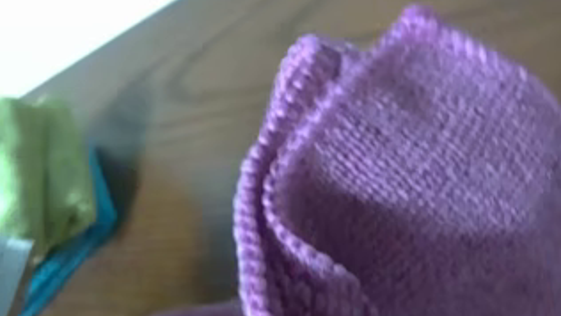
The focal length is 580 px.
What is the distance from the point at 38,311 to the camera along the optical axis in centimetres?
41.2

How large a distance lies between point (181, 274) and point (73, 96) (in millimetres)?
321

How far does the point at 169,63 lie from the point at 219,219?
0.18m

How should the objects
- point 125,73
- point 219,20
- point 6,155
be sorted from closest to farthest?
point 6,155 < point 219,20 < point 125,73

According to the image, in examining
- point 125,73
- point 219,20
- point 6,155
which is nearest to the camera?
point 6,155

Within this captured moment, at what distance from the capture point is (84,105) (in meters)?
0.54

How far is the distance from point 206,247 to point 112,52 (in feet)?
1.01

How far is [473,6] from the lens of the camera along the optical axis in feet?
0.84

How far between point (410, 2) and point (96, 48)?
1.302 feet

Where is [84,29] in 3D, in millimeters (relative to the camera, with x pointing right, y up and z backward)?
(-196, 129, -600)

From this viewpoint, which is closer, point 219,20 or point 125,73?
point 219,20

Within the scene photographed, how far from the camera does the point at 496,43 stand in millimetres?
238

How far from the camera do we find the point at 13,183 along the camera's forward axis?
0.36 meters

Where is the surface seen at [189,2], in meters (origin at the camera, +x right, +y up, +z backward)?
(-0.073, 0.126, -0.484)

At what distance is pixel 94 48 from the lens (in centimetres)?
60.7

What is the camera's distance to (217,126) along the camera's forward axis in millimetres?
362

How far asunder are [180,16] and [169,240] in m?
0.22

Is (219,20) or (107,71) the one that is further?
(107,71)

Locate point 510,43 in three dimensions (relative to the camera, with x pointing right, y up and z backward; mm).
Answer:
(94, 47, -233)

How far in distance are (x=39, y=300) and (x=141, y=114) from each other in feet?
0.50

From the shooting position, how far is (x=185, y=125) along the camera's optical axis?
39.1cm

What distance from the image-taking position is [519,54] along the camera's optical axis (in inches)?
8.94
